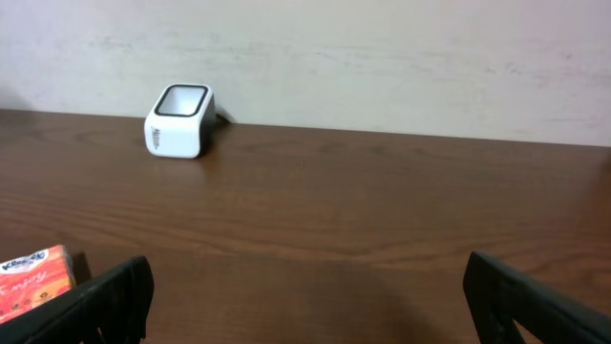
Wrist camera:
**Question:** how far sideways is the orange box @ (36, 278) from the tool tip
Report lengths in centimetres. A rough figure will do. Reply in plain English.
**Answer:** Looks like 22 centimeters left.

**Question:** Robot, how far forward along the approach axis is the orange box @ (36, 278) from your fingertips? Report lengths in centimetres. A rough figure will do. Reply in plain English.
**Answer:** About 12 centimeters along the axis.

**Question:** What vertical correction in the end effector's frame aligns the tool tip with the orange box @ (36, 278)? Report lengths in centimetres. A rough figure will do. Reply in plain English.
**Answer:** Shift 11 centimeters down.

